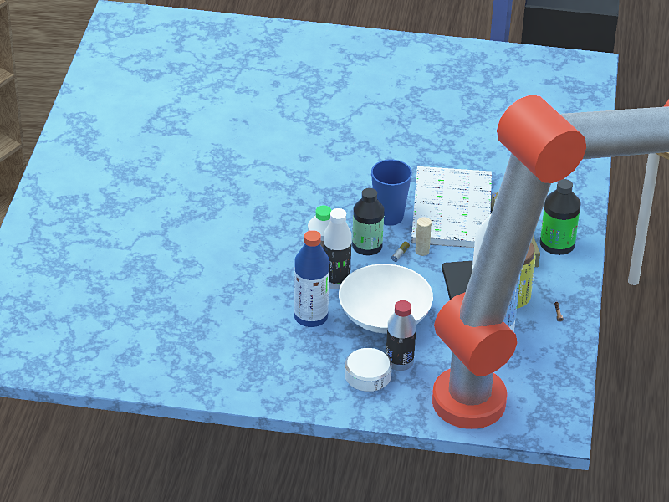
| range to the cup seen at 391,188 | 379 cm. |
| range to the bottle seen at 368,223 | 374 cm. |
| range to the spot at pixel 460,315 | 335 cm. |
| range to the can seen at 368,369 | 351 cm. |
| range to the spot at pixel 331,346 | 360 cm. |
